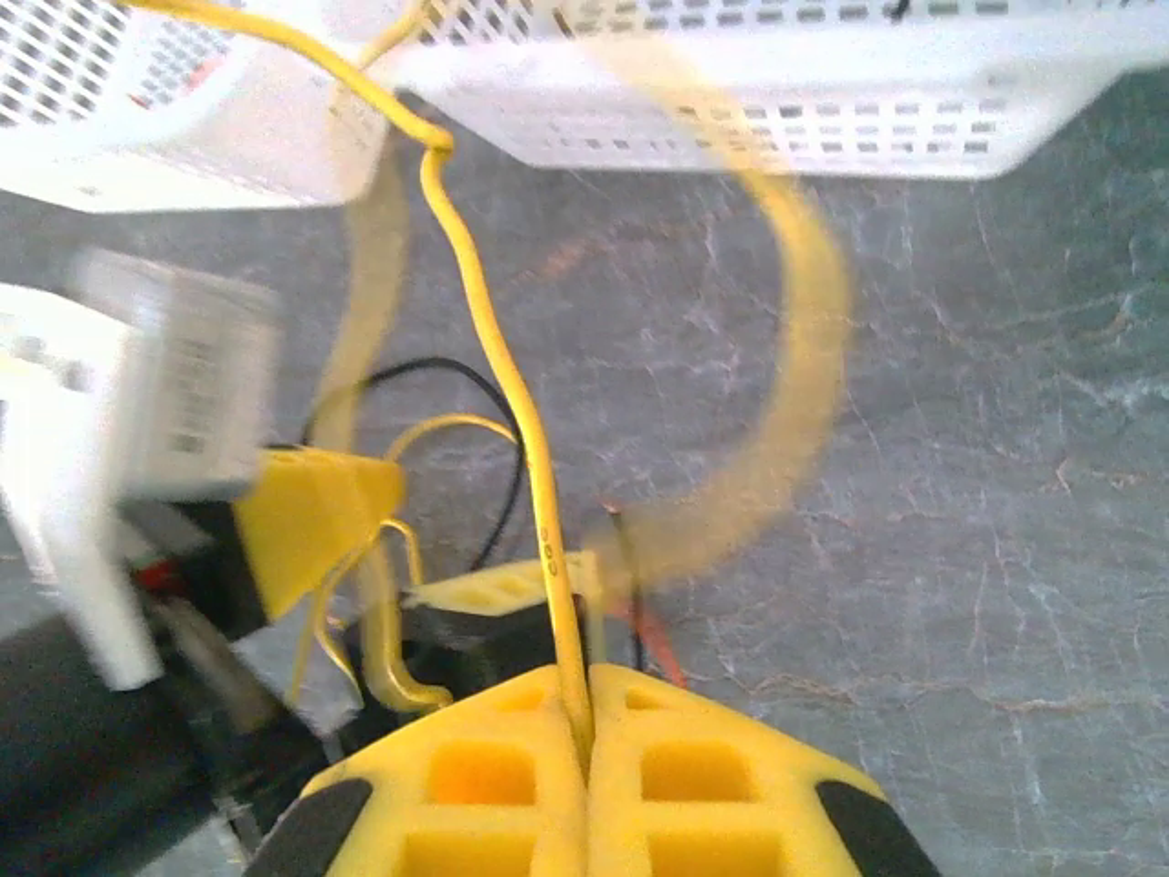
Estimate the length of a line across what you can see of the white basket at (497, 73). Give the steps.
Actual size ≈ 18.1 cm
Edges: (410, 89), (1104, 89)
Size in pixels = 1104 − 410 = 694 px
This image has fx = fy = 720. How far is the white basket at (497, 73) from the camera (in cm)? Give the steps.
Depth = focal length × actual size ÷ size in pixels = 720 × 18.1 ÷ 694 = 18.8 cm
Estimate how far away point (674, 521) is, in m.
0.250
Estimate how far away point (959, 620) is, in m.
0.215
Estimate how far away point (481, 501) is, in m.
0.275
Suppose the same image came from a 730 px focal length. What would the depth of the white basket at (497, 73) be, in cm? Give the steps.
Depth = focal length × actual size ÷ size in pixels = 730 × 18.1 ÷ 694 = 19.0 cm
